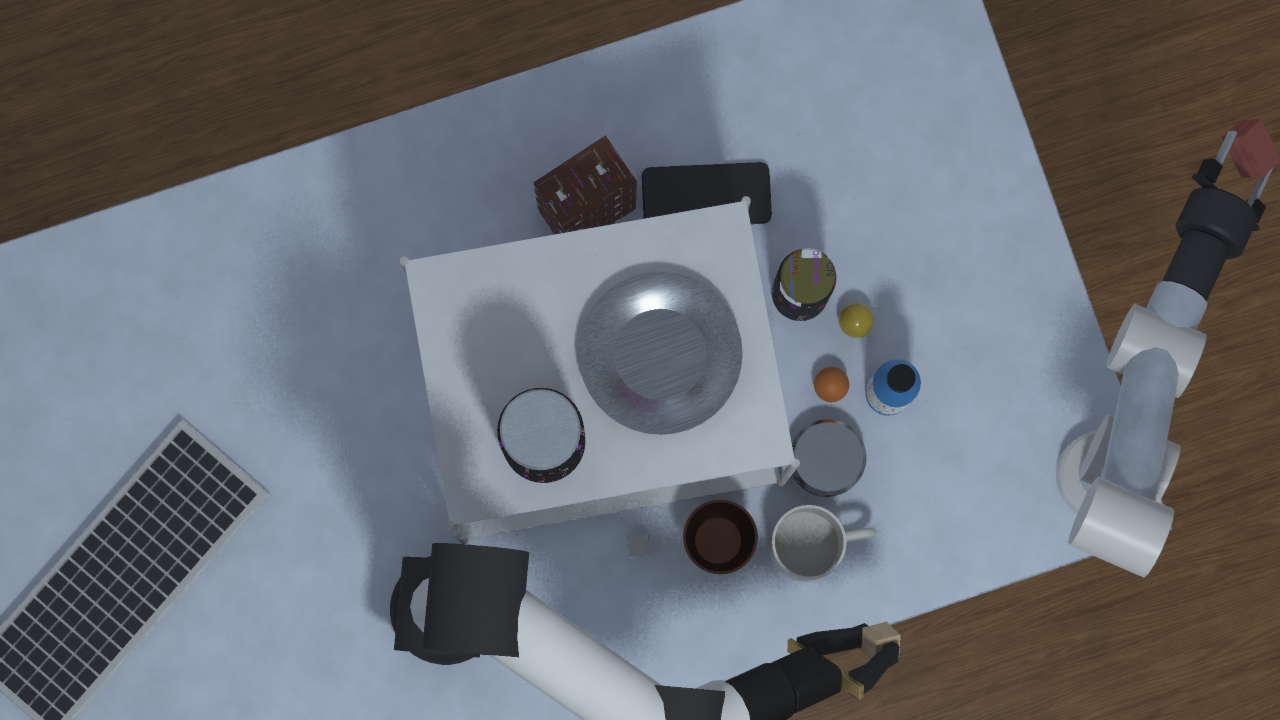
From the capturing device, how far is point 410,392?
3186 mm

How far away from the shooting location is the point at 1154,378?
9.721 feet

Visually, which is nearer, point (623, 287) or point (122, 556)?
point (623, 287)

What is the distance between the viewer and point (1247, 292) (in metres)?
4.159

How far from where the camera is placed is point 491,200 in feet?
10.540

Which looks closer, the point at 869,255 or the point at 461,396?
the point at 461,396

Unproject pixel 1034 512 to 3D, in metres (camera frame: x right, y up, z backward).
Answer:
(0.443, -0.171, -3.175)

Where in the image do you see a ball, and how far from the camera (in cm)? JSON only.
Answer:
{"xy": [856, 320], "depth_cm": 315.9}

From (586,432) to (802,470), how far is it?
33.8 centimetres

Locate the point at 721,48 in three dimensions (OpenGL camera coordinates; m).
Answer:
(0.093, 0.356, -3.235)

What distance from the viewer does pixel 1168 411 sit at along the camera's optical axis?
2949 mm

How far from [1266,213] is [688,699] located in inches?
69.33

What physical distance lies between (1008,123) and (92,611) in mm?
1168

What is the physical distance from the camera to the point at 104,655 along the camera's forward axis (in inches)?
123.31

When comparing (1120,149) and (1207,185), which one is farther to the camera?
(1120,149)

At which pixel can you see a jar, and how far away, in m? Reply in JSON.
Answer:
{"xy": [803, 284], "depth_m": 3.059}

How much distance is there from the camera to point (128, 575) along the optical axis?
10.311 feet

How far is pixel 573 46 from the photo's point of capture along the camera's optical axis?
4.195m

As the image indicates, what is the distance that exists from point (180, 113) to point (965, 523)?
1.549m
